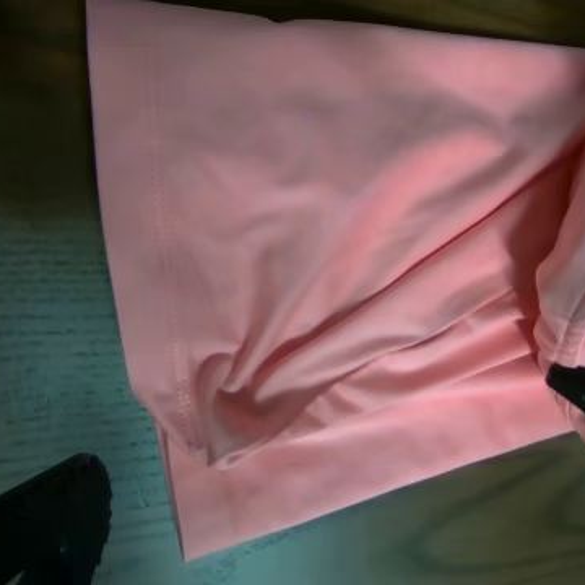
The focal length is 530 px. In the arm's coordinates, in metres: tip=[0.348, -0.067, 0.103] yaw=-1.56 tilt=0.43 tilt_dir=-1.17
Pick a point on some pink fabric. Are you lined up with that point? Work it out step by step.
Pink fabric: pixel (408, 203)
Spot straight below the gripper: (238, 318)
Gap right in the image ~ 0.063 m
Gap up in the image ~ 0.036 m
Image right, in the arm's axes = (cos(yaw), sin(yaw)) = (cos(-1.56), sin(-1.56)) = (0.011, -1.000)
Image up, in the arm's axes = (-sin(yaw), cos(yaw)) = (1.000, 0.011)
Move = gap right * image right + gap up * image up = 0.063 * (0.011, -1.000) + 0.036 * (1.000, 0.011) = (0.037, -0.063) m
Target = tip + move = (0.348, -0.067) + (0.037, -0.063) = (0.385, -0.130) m
Distance to move = sqrt(0.037**2 + (-0.063)**2) = 0.073 m
Lined up (within 0.02 m)? 0.073 >= 0.02, so no
